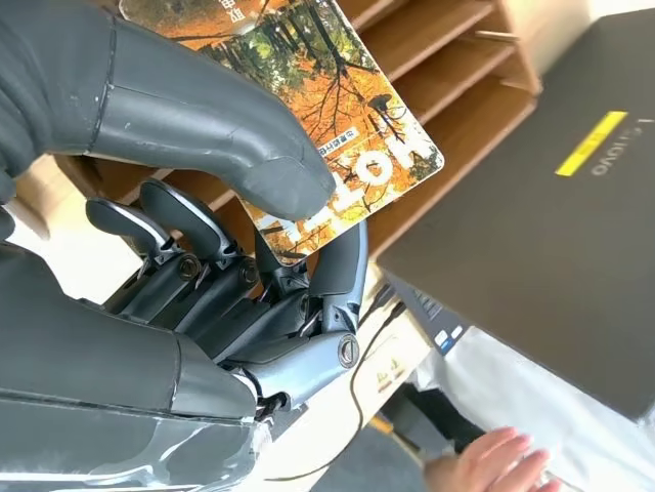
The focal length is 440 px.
(1) the spot at pixel (468, 74) further from lens than the spot at pixel (158, 296)
Reply YES or NO.
Solution: YES.
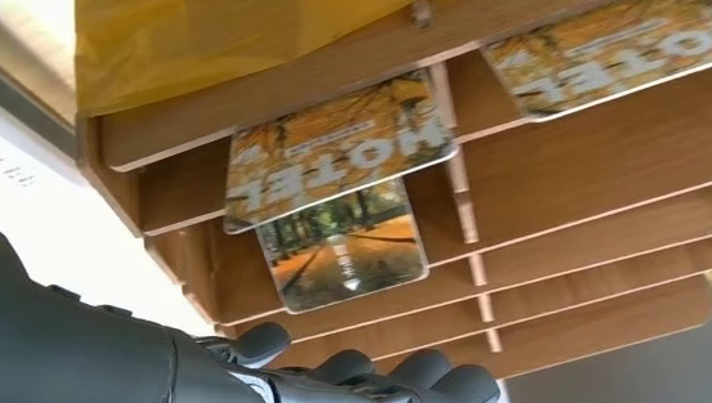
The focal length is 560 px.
(2) the spot at pixel (703, 16) further from lens than the rack @ (605, 166)
Reply YES or NO.
Solution: NO.
